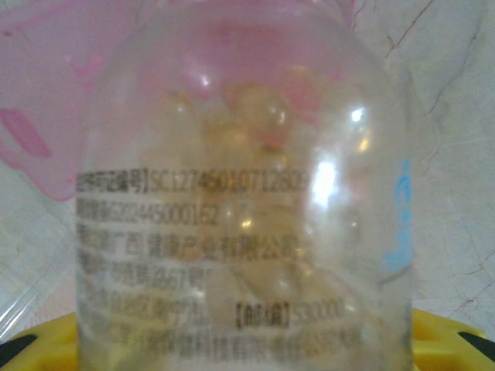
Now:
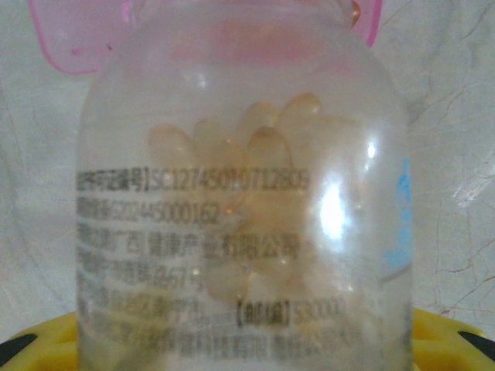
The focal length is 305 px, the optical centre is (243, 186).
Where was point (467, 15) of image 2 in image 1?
[424, 98]
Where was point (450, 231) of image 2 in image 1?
[457, 247]
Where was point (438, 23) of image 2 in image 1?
[401, 107]
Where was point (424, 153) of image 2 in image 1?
[417, 197]
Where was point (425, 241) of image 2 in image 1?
[436, 255]
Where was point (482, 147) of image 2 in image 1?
[467, 187]
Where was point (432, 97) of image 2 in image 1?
[412, 158]
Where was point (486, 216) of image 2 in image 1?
[486, 233]
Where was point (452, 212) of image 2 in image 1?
[455, 234]
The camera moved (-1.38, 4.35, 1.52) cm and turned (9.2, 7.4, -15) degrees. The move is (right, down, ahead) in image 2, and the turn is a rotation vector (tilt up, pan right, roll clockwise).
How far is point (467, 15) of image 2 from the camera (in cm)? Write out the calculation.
Same point in image 1: (424, 98)
Lens distortion: small
With the camera's turn undone = (424, 98) rotated by (-9.2, -7.4, 15) degrees = (380, 193)
Disparity in y = 193 - 15 = 178 px
Pixels from centre = 193 - 186 = 7 px
Depth = (focal length * move down - pixels from centre * move ahead) / disparity = (305 * 4.35 - 7 * 1.52) / 178 = (1326.75 - 10.64) / 178 = 1316.11 / 178 = 7.4 cm
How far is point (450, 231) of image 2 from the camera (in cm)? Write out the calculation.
Same point in image 1: (457, 247)
Lens distortion: small
With the camera's turn undone = (457, 247) rotated by (-9.2, -7.4, 15) degrees = (385, 341)
Disparity in y = 341 - 231 = 110 px
Pixels from centre = 341 - 186 = 155 px
Depth = (focal length * move down - pixels from centre * move ahead) / disparity = (305 * 4.35 - 155 * 1.52) / 110 = (1326.75 - 235.6) / 110 = 1091.15 / 110 = 9.9 cm
